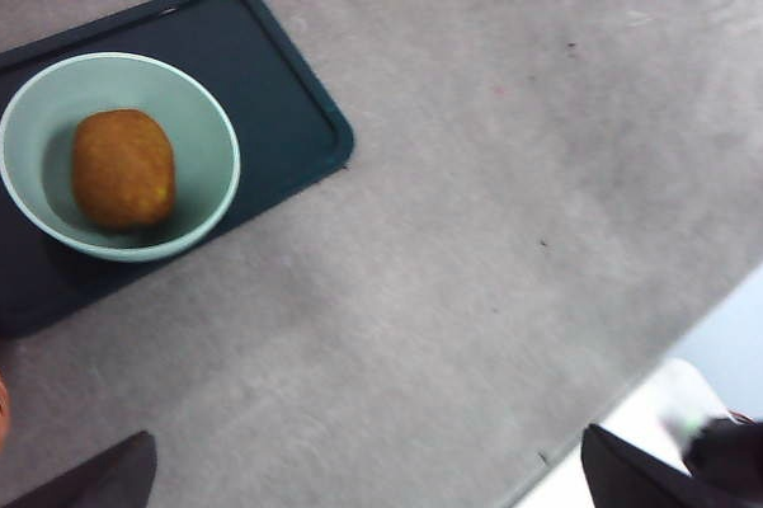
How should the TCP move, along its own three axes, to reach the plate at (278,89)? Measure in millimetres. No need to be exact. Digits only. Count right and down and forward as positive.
(-68, -71, 345)
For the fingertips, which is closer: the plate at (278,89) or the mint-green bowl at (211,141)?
mint-green bowl
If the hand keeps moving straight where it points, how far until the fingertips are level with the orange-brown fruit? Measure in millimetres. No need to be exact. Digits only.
225
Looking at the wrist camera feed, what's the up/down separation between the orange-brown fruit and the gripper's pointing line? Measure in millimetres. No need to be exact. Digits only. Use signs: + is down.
-30
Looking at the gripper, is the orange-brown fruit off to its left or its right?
left
